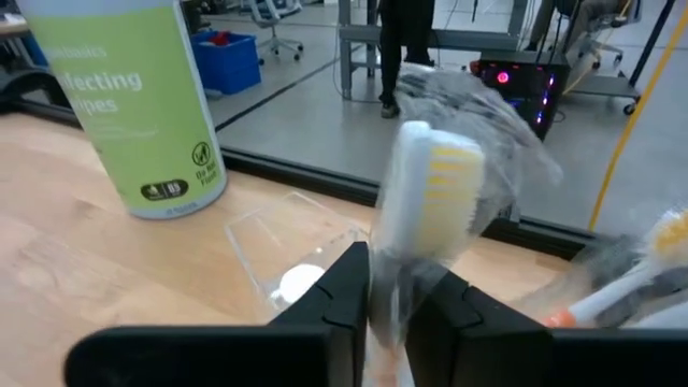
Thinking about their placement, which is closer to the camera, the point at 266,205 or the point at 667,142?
the point at 266,205

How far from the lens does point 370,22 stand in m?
2.614

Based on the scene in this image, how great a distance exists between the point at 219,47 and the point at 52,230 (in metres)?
2.718

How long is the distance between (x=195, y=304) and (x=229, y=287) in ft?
0.088

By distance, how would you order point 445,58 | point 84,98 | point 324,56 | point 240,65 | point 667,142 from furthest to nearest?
point 324,56 → point 240,65 → point 445,58 → point 667,142 → point 84,98

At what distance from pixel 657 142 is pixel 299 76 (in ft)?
8.772

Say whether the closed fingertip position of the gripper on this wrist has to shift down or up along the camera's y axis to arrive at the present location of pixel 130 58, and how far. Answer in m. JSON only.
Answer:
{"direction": "up", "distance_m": 0.119}

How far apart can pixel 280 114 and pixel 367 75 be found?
1.000m

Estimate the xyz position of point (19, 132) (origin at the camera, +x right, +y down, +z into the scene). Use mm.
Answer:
(-482, -92, 507)

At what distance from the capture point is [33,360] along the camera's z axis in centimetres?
22.7

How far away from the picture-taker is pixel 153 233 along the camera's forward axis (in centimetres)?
32.4

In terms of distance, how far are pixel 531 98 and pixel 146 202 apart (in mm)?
2174

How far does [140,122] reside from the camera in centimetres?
27.9

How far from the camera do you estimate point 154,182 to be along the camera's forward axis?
1.023ft

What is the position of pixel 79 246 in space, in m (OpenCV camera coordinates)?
(-0.243, 0.047, 0.312)

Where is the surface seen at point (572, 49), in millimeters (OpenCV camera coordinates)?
(1755, -1122, 2658)

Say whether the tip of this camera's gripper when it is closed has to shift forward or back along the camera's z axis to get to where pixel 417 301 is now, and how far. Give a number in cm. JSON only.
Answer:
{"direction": "back", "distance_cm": 3.2}

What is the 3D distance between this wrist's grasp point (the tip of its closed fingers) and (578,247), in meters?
0.239

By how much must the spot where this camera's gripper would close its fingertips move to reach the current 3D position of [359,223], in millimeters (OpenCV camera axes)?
(2, 8, 217)

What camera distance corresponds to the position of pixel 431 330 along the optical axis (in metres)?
0.071

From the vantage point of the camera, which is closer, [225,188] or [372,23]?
[225,188]

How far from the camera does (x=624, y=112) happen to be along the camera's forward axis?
2403 mm

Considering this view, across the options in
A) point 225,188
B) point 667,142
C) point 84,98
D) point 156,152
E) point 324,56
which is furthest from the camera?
point 324,56

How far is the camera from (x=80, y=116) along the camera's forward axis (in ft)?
0.918

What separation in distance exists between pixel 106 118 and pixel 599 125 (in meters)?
2.761

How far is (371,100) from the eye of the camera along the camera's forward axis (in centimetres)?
269.1

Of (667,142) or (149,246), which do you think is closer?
(149,246)
